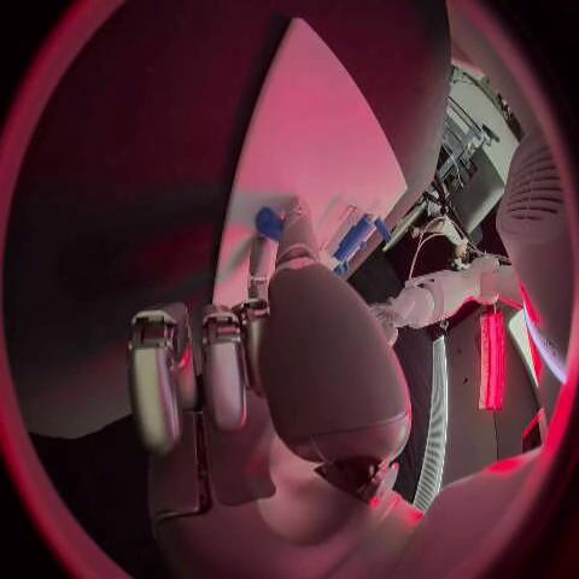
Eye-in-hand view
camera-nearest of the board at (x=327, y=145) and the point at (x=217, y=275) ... The board at (x=327, y=145).
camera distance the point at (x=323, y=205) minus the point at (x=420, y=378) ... -1379 mm.
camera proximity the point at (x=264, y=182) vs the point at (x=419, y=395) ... The point at (x=264, y=182).
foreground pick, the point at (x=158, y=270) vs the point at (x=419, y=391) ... The point at (x=158, y=270).
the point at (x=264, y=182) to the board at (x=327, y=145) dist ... 49 mm.
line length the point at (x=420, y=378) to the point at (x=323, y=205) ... 2380 mm.
